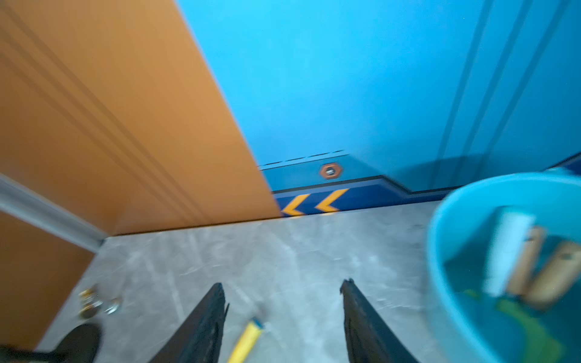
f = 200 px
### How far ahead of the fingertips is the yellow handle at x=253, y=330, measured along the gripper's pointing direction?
around 12.7 cm

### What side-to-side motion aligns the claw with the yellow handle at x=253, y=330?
5.1 cm to the left

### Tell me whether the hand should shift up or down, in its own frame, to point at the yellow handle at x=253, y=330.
down

